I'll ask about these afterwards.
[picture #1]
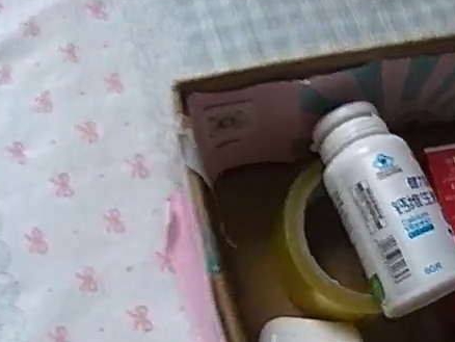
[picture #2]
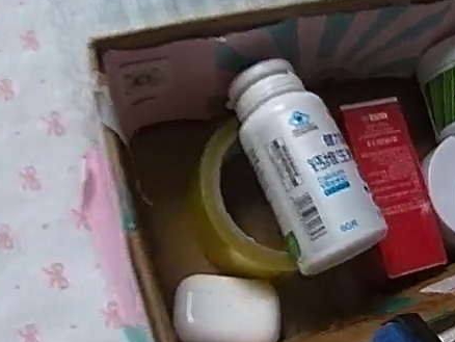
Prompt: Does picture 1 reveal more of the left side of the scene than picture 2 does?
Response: yes

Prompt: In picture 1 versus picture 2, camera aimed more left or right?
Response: left

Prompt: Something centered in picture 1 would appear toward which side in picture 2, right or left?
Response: left

